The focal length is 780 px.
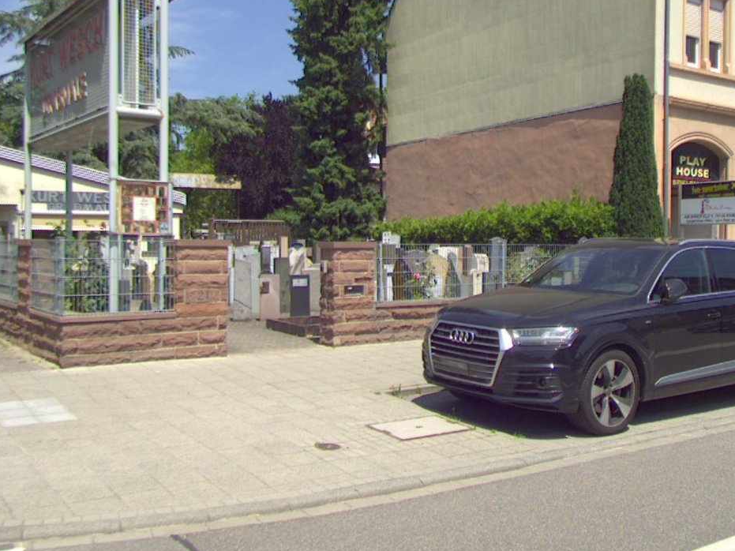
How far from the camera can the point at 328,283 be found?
11.0 meters

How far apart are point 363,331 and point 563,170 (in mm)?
13074

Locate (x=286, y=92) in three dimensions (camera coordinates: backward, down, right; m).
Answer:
(-29.32, -6.60, -3.04)

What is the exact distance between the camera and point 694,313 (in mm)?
7430

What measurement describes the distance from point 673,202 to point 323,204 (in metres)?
12.2

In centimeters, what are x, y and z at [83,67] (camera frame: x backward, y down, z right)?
(-1044, -267, -379)

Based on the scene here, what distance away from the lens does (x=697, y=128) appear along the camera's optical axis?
67.2ft

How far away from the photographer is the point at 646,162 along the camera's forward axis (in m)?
18.8

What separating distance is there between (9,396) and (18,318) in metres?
3.36

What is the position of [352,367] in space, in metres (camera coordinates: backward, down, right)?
(-9.36, 1.05, -0.18)

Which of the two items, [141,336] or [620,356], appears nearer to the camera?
[620,356]

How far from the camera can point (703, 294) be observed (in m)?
7.57

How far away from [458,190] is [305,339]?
52.1ft

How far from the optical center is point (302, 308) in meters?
14.2

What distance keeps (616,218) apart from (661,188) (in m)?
1.64

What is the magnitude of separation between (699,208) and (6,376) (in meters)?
16.3

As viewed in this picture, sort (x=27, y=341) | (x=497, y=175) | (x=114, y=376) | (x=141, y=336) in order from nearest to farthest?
(x=114, y=376), (x=141, y=336), (x=27, y=341), (x=497, y=175)

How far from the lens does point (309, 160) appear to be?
30316 mm

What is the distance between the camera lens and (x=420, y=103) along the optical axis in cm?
2813

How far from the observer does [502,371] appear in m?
6.70

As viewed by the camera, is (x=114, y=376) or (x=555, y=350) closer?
(x=555, y=350)

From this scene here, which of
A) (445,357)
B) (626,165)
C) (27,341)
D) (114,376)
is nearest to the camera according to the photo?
(445,357)

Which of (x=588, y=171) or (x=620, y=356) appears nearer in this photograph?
(x=620, y=356)
